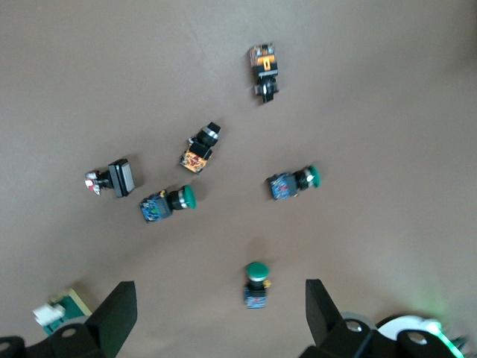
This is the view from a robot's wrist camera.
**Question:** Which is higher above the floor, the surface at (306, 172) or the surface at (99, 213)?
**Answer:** The surface at (306, 172) is higher.

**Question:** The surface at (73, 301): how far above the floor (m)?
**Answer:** It's 0.017 m up.

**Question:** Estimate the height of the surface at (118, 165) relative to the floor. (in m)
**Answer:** It's 0.029 m up.

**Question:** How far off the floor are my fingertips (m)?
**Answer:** The drop is 0.303 m.

